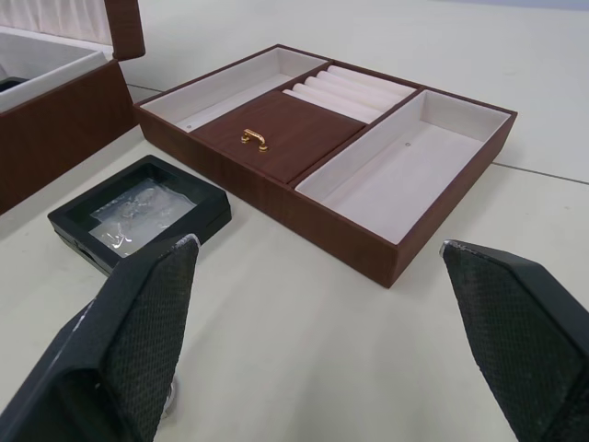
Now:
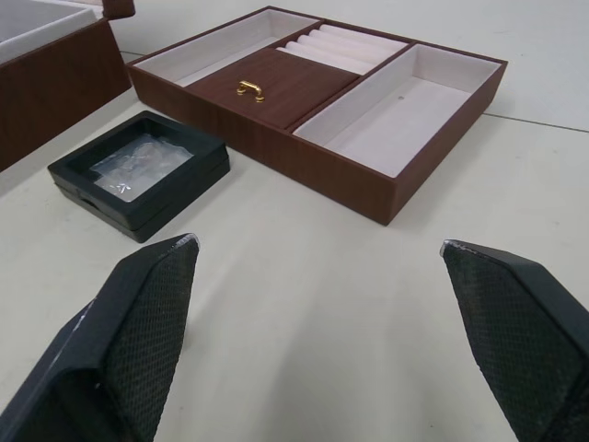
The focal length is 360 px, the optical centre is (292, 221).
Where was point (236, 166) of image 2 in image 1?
[237, 214]
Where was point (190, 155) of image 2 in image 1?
[192, 204]
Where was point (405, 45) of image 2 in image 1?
[413, 91]
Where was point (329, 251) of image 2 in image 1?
[329, 316]
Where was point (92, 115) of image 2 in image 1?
[98, 154]
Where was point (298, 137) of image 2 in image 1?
[300, 193]
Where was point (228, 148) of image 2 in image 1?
[230, 196]
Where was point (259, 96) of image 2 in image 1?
[262, 145]
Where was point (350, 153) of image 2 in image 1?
[353, 205]
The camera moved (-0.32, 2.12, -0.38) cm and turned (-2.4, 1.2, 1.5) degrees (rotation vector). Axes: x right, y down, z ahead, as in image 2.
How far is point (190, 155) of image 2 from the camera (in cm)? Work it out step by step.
Same point in image 1: (192, 204)
Lens distortion: small
Without the rotation = (192, 204) rotated by (2.4, -1.2, -1.5) degrees = (183, 191)
Disparity in y = 191 - 155 = 36 px
Pixels from centre = 191 - 221 = -30 px
Depth = (focal length * move down - pixels from centre * move ahead) / disparity = (360 * 2.12 - (-30) * (-0.38)) / 36 = (763.2 - 11.4) / 36 = 751.8 / 36 = 20.9 cm
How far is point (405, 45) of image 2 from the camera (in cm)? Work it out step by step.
Same point in image 1: (413, 91)
Lens distortion: small
Without the rotation = (413, 91) rotated by (2.4, -1.2, -1.5) degrees = (403, 72)
Disparity in y = 72 - 45 = 27 px
Pixels from centre = 72 - 221 = -149 px
Depth = (focal length * move down - pixels from centre * move ahead) / disparity = (360 * 2.12 - (-149) * (-0.38)) / 27 = (763.2 - 56.62) / 27 = 706.58 / 27 = 26.2 cm
